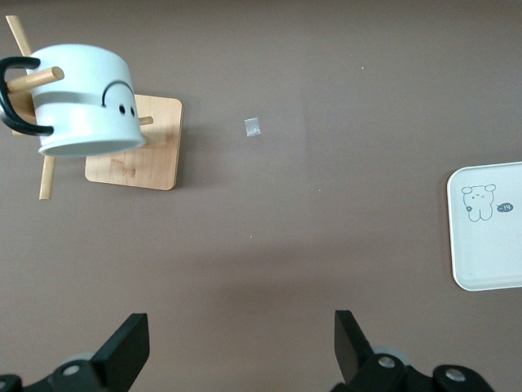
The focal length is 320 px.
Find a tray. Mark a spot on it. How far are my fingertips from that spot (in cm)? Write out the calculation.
Where the fingertips would meet: at (243, 319), depth ≈ 16.4 cm
Tray: at (484, 193), depth ≈ 55.1 cm
Ahead = object depth − fingertip depth = 55.1 − 16.4 = 38.7 cm
Right of the fingertips ≈ 39.9 cm
Down from the fingertips ≈ -7.2 cm
Straight-line distance = √(ahead² + right² + down²) = √(38.7² + 39.9² + (-7.2)²) = 56.0 cm
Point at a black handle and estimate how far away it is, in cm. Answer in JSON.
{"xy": [10, 118], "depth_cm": 24.5}
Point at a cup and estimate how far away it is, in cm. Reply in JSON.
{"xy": [86, 112], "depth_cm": 27.6}
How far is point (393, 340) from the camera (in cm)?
56.8
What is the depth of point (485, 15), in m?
0.537
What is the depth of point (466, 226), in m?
0.553
